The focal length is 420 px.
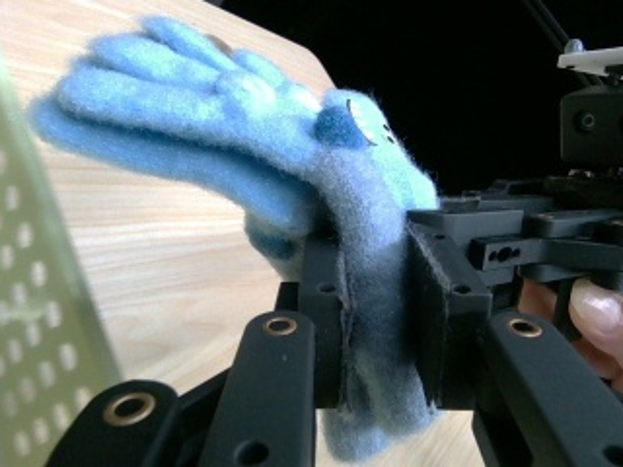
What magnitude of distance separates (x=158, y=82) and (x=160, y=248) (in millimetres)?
205

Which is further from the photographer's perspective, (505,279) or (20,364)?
(20,364)

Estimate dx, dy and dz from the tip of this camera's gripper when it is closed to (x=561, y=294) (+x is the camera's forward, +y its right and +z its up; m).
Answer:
(0.025, 0.068, -0.013)

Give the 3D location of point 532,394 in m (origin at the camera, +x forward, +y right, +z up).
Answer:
(0.045, 0.025, -0.018)

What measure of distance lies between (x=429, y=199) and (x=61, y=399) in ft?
0.44

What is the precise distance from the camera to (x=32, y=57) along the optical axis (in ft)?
0.93

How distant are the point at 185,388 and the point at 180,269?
75 millimetres

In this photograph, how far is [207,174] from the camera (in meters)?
0.09

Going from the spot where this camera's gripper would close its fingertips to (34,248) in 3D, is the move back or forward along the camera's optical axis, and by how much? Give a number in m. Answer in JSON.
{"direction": "forward", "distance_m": 0.036}

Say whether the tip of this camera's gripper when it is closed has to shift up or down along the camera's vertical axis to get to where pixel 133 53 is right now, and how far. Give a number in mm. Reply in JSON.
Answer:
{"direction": "up", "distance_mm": 44}

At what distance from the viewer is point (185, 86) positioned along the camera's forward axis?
0.282 ft

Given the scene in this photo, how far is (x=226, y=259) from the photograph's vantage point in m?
0.31

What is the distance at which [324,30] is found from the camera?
150.2 centimetres

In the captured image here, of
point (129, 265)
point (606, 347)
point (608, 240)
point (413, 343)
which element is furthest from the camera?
point (129, 265)

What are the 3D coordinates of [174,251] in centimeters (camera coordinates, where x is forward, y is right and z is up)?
(28.1, -8.9, -1.2)

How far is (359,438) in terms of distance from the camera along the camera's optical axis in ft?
0.27

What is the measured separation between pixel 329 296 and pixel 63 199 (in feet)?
0.76

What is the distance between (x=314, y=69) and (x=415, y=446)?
1.718ft

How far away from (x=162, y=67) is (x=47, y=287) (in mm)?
95

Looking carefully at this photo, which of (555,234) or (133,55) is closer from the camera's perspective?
(133,55)

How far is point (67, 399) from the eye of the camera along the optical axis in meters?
0.14

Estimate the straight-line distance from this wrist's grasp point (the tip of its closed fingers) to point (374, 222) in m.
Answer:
0.03

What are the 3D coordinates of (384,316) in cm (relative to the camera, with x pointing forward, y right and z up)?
(7.8, 1.4, -1.5)

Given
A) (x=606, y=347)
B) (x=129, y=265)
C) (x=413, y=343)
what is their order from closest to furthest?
1. (x=413, y=343)
2. (x=606, y=347)
3. (x=129, y=265)

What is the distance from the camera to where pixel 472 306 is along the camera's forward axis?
0.212 feet

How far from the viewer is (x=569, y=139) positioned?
182 mm

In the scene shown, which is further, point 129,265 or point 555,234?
point 129,265
